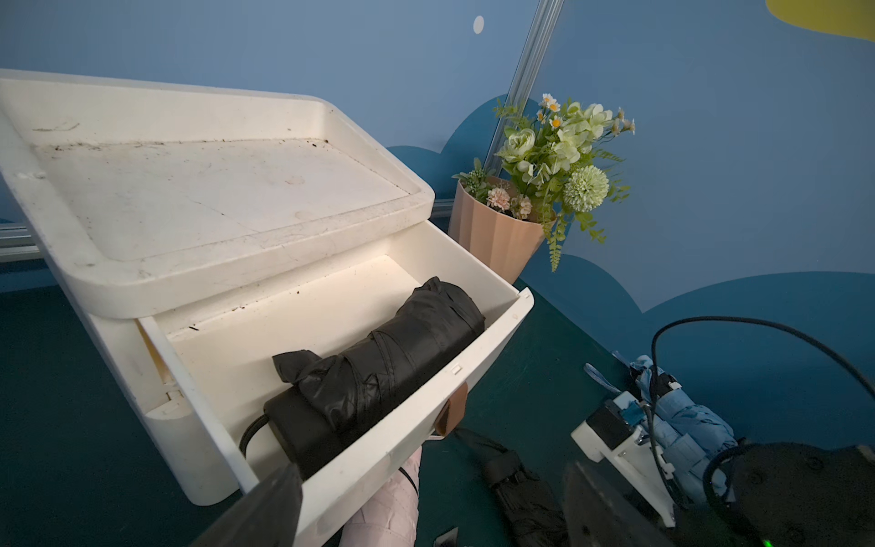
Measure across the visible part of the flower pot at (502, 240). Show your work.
Actual size ≈ 16.5 cm
Edges: (454, 204), (530, 257)
Size in the image = √((530 - 454)² + (257 - 204)²) = 93 px
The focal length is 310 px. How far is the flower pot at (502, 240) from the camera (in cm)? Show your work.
Depth = focal length · actual size / size in the image = 310 · 16.5 / 93 = 55.0 cm
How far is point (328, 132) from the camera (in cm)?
34.3
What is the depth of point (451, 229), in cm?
59.6
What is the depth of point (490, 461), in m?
0.35
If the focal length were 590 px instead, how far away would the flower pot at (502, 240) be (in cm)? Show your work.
Depth = focal length · actual size / size in the image = 590 · 16.5 / 93 = 104.7 cm
